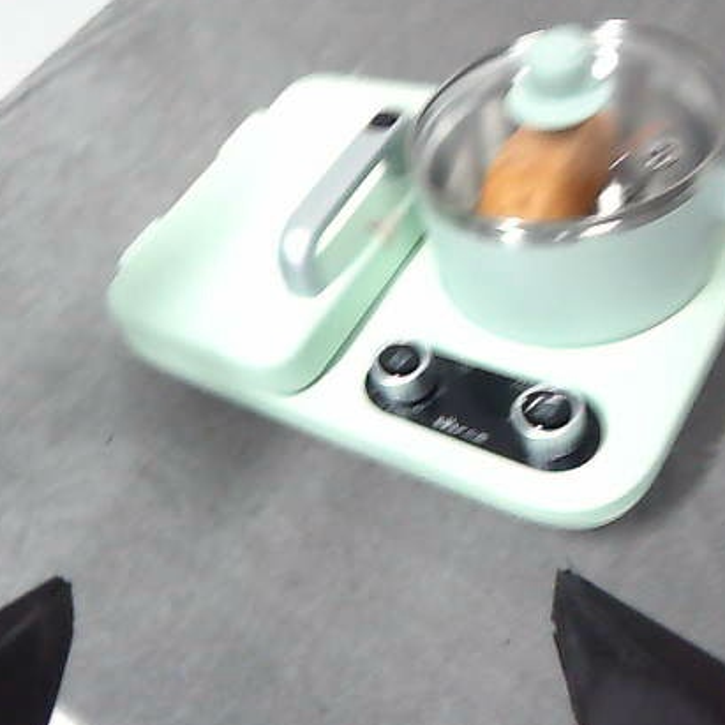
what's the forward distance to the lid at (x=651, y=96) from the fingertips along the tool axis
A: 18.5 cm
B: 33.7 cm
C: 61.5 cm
B
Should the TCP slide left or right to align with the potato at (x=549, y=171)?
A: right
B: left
A
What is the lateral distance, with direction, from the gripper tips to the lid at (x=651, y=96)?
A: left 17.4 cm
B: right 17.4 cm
B
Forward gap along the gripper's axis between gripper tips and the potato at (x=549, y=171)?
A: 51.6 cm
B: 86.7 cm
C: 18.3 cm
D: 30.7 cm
D
